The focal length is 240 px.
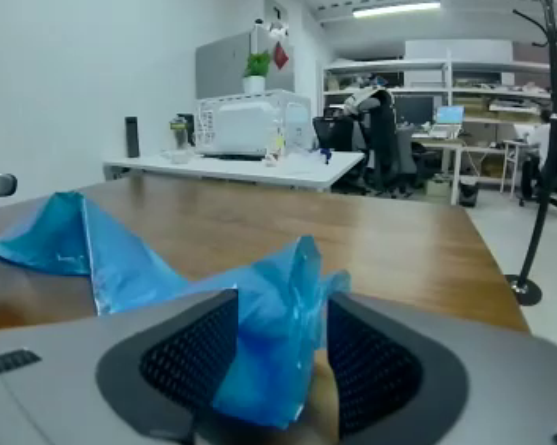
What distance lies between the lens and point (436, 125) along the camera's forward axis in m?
2.23

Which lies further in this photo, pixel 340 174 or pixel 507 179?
pixel 507 179

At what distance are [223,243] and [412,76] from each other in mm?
4057

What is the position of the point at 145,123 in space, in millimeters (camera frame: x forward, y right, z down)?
(1241, -804, -558)

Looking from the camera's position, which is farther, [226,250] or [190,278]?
[226,250]

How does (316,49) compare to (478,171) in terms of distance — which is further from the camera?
(316,49)

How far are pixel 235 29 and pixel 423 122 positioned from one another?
242.8 cm

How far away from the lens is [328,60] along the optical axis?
138.16 inches

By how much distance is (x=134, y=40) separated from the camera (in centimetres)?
99.2

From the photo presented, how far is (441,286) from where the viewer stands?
21.3 centimetres

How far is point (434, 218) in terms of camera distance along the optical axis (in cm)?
36.1

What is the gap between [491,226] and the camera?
1.68 m

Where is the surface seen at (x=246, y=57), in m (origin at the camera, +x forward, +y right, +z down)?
(1.186, -0.198, -0.963)

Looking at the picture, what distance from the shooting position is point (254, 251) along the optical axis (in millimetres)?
311

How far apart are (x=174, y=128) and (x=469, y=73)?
152.81 inches

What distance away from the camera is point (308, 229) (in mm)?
367

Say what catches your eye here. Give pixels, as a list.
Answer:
- black coat stand (548, 68)

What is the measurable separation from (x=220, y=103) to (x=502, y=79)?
394.1 centimetres
